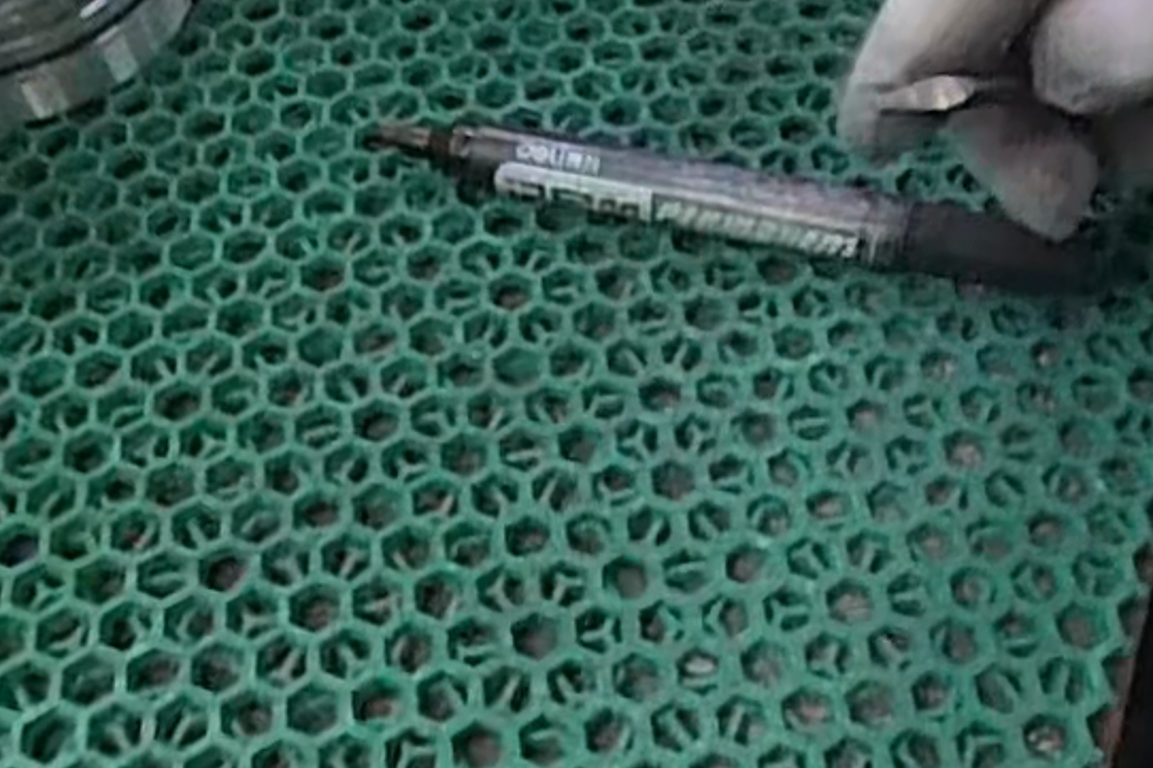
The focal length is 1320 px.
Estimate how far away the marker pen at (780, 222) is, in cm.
29.4
